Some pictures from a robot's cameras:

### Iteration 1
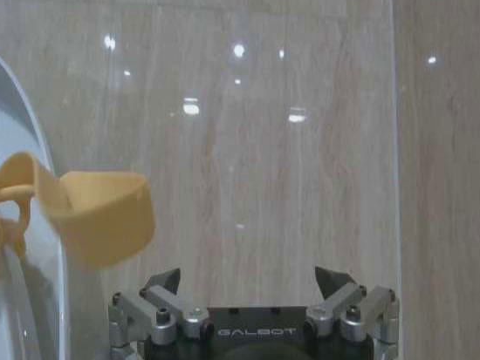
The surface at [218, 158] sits 52.7 centimeters from the camera.
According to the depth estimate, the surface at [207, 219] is 51.1 centimeters from the camera.
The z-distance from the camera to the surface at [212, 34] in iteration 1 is 56.1 centimeters.

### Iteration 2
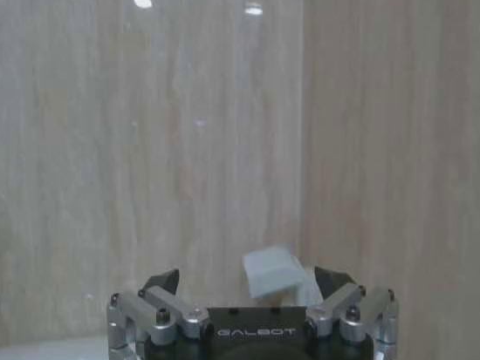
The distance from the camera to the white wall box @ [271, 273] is 55.1 centimeters.
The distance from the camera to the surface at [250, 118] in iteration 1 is 53.9 centimeters.
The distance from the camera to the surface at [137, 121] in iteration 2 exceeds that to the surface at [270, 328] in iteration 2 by 48.8 centimeters.
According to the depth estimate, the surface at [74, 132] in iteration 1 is 52.3 centimeters from the camera.
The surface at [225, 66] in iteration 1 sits 55.3 centimeters from the camera.
